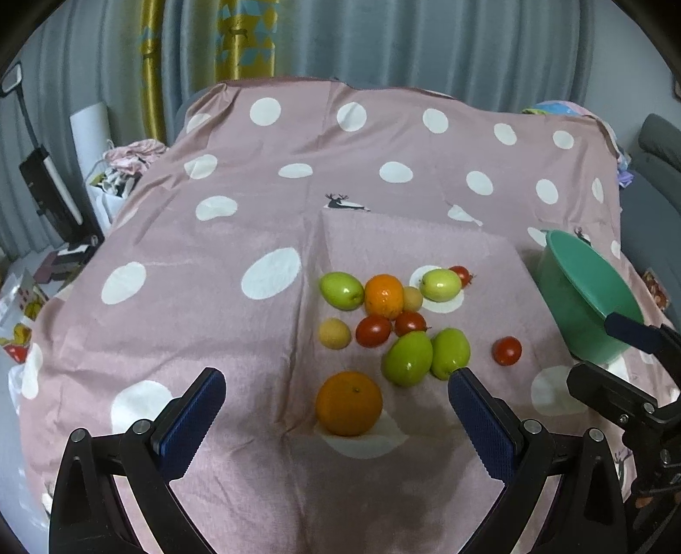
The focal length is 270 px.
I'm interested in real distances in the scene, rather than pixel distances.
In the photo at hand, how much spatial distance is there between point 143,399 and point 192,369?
5.7 cm

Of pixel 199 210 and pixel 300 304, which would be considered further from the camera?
pixel 199 210

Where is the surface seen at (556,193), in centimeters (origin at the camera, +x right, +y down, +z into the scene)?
(54.4, -21.9, 48.1)

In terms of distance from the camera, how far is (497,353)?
0.716ft

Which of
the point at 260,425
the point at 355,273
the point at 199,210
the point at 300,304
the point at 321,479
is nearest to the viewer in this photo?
the point at 321,479

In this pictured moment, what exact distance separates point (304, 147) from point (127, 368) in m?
0.52

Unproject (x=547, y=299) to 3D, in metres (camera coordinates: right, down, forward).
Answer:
(0.245, 0.023, 0.246)

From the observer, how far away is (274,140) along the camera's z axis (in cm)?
51.4

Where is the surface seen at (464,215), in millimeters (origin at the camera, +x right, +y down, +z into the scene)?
(201, -102, 392)

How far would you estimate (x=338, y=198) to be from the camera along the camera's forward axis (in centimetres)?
42.9

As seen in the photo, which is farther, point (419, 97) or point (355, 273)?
point (419, 97)

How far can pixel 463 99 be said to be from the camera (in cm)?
85.0

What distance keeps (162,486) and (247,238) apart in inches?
12.09

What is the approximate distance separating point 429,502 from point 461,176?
591 millimetres

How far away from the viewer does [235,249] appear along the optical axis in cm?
30.5

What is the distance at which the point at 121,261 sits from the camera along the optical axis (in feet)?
0.90

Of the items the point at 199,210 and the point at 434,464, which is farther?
the point at 199,210

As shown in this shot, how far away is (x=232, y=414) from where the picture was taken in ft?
0.53

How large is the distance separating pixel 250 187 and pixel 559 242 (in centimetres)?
51.5

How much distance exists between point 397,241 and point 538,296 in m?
0.19

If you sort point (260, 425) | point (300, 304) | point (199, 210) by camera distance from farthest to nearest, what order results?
1. point (199, 210)
2. point (300, 304)
3. point (260, 425)

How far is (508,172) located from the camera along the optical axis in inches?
20.41

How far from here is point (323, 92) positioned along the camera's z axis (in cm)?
48.3
